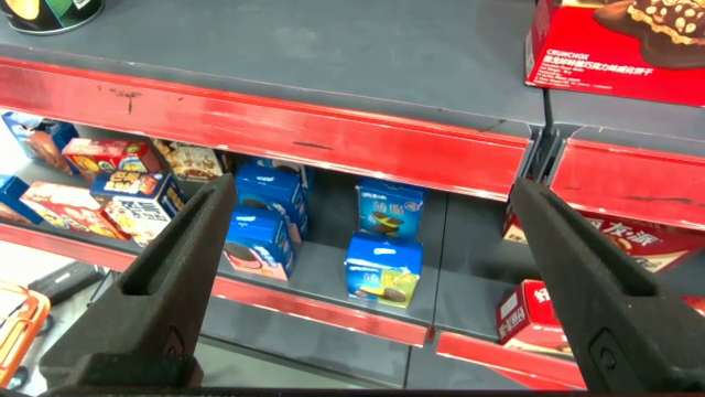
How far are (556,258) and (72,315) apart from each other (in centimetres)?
137.6

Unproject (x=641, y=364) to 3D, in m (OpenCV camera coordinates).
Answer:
(0.055, 0.032, 0.068)

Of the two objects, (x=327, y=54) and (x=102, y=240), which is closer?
(x=327, y=54)

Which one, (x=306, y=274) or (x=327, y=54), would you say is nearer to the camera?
(x=327, y=54)

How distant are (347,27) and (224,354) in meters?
0.894

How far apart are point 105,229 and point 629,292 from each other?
2.391 feet

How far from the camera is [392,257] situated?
0.464 metres

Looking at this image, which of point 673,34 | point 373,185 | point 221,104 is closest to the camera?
point 673,34

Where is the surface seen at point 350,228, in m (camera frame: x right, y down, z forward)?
(-0.002, 0.055, 0.648)

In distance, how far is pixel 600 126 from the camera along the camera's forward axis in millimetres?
198

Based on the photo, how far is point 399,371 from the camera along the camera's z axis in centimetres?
84.6

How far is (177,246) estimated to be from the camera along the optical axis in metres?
0.089

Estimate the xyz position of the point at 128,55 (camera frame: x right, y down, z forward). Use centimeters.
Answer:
(-15.9, -10.1, 25.4)

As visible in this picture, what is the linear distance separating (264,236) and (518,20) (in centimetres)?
37.8

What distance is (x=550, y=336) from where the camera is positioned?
459 mm

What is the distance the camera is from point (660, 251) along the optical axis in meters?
0.500

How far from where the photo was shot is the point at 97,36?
0.271m

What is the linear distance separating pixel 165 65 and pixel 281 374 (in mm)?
829

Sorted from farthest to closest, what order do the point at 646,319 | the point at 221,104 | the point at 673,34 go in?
the point at 221,104 → the point at 673,34 → the point at 646,319

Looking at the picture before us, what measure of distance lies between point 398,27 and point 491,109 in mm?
103

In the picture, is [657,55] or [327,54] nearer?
[657,55]

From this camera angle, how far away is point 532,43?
22.5cm

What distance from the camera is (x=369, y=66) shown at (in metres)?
0.240
